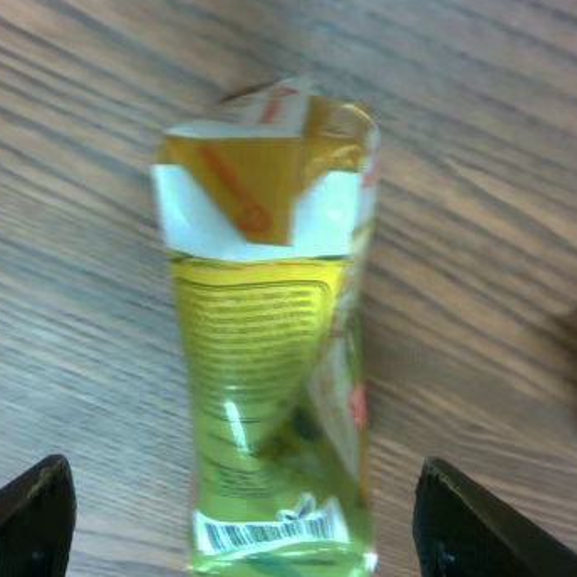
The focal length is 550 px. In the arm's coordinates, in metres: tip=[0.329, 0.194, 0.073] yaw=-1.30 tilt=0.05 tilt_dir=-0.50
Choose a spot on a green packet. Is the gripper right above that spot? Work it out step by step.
Green packet: at (264, 170)
Going straight down, the gripper lands at: (237, 424)
Gap right in the image ≈ 0.004 m
Gap up in the image ≈ 0.052 m
Image right, in the arm's axes = (cos(yaw), sin(yaw)) = (cos(-1.30), sin(-1.30)) = (0.267, -0.964)
Image up, in the arm's axes = (-sin(yaw), cos(yaw)) = (0.964, 0.267)
Move = gap right × image right + gap up × image up = 0.004 × (0.267, -0.964) + 0.052 × (0.964, 0.267) = (0.051, 0.010) m
New position = tip + move = (0.329, 0.194) + (0.051, 0.010) = (0.380, 0.204) m
Length of the move = √(0.051² + 0.010²) = 0.052 m
Lined up (within 0.02 m)? 0.052 ≥ 0.02, so no
